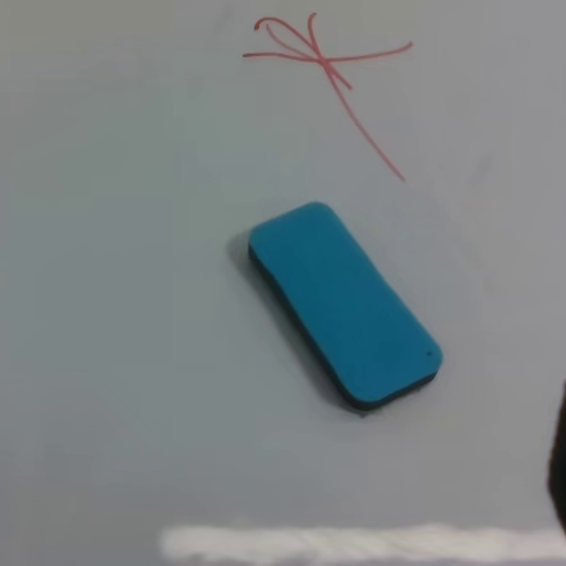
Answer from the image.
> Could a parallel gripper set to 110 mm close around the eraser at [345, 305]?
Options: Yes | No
Yes
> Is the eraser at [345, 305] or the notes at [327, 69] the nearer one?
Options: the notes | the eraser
the eraser
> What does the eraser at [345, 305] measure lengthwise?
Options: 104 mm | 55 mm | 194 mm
104 mm
